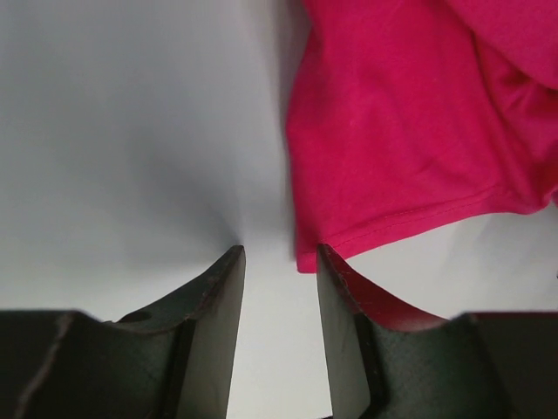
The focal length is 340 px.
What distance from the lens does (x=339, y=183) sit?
0.144 meters

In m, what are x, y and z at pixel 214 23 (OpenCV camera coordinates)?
(-0.021, -0.059, 0.104)

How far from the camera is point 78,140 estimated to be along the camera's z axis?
107 mm

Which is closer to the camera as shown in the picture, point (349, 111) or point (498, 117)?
point (349, 111)

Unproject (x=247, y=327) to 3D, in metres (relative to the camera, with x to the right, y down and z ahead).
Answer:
(-0.019, 0.062, 0.182)

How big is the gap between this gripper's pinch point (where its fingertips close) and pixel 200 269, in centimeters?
3.6

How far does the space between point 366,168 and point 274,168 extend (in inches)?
1.61

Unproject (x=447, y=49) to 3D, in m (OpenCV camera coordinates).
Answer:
(0.065, -0.064, 0.131)

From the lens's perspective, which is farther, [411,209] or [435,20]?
[411,209]

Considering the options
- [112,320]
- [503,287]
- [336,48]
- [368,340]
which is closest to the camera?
[368,340]

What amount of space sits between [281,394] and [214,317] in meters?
0.178

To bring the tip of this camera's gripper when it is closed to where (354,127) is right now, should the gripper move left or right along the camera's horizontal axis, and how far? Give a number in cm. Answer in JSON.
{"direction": "right", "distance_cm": 3.0}

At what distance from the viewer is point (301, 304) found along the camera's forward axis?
0.616 feet

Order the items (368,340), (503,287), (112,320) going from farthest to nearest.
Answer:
(503,287)
(112,320)
(368,340)

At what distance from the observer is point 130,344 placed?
44 mm

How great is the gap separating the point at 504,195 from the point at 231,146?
153mm

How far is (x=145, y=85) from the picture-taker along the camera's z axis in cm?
10.6

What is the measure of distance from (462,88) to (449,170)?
0.124 feet

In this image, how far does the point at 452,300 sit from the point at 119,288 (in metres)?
0.222

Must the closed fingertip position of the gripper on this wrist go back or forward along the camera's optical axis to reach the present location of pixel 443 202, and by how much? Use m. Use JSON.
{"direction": "forward", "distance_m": 0.026}

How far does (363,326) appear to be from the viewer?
0.219 feet

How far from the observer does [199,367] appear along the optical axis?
71mm

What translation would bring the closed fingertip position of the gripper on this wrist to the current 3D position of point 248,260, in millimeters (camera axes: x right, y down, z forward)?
(-14, 4, 8)

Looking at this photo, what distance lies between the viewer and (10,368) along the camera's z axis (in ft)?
0.100

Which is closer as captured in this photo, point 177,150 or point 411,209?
point 177,150

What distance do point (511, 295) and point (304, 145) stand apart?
0.816 feet

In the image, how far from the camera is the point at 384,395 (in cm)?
6.1
